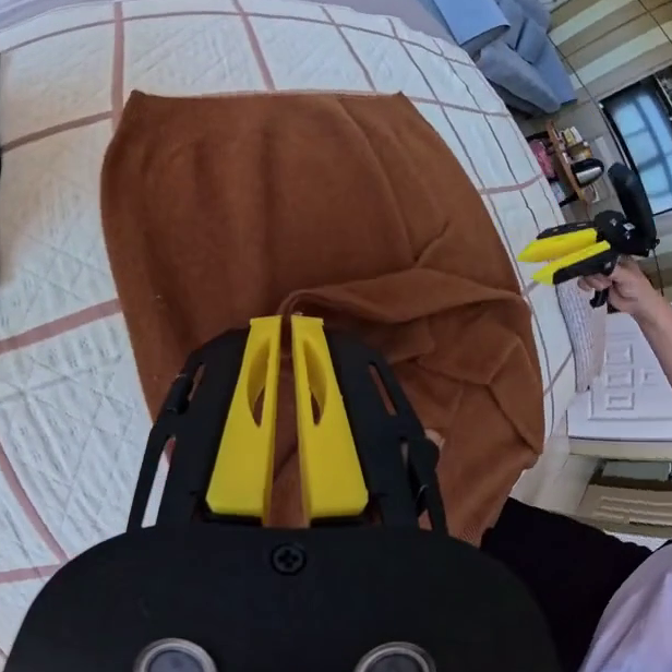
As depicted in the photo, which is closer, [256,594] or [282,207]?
[256,594]

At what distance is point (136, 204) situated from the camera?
0.702 ft

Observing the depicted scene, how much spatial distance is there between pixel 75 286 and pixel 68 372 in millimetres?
73

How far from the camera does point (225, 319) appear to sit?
0.248m

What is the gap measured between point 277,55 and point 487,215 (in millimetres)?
423

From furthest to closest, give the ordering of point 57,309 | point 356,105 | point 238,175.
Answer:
point 356,105 > point 238,175 > point 57,309

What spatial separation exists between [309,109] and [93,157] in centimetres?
26.1

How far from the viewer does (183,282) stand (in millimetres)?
232

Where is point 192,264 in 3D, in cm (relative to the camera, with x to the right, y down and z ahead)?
(-12.1, -6.2, 23.7)

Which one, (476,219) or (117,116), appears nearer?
(117,116)

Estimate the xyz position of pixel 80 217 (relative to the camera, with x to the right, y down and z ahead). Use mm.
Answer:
(-219, -105, 192)

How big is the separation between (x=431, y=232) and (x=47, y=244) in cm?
43.3

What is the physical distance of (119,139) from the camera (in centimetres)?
20.6

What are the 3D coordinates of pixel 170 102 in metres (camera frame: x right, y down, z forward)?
(-0.164, -0.252, 0.235)

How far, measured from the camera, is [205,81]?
0.263 metres

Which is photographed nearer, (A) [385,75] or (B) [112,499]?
(B) [112,499]

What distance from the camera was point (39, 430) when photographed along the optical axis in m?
0.163

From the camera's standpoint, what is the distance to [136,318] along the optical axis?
0.208m

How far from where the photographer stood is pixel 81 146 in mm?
190

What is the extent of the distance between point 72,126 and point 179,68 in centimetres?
15.1

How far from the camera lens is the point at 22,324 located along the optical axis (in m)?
0.162

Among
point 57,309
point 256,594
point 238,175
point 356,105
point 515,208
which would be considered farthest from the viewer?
point 515,208

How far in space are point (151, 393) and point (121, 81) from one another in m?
0.345
